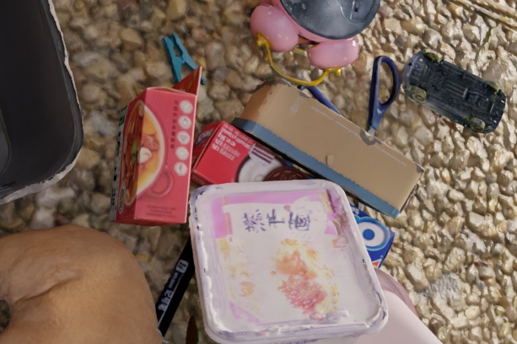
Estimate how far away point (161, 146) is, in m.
0.623
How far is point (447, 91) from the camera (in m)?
0.802
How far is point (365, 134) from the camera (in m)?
0.781
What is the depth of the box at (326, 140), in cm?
71.6
